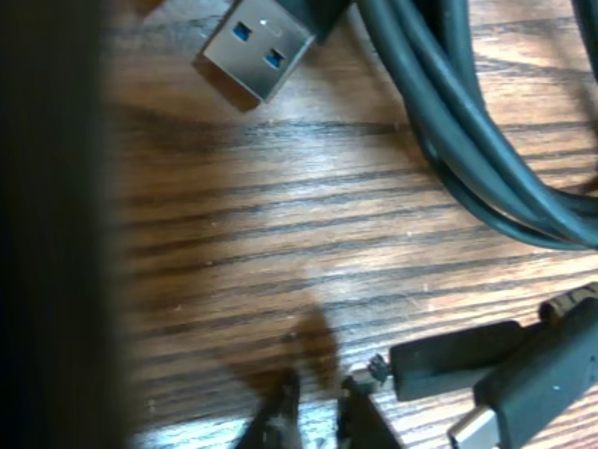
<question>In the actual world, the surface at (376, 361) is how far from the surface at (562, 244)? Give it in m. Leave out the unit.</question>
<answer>0.049</answer>
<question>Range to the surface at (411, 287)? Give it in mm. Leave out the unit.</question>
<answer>97</answer>
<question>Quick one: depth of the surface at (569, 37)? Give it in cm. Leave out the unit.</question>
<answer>9.1</answer>
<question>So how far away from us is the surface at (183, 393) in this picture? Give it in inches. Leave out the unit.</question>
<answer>3.6</answer>
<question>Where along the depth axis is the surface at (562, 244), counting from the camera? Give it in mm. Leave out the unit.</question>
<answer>97</answer>
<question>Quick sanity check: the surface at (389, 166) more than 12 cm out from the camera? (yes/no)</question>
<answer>no</answer>
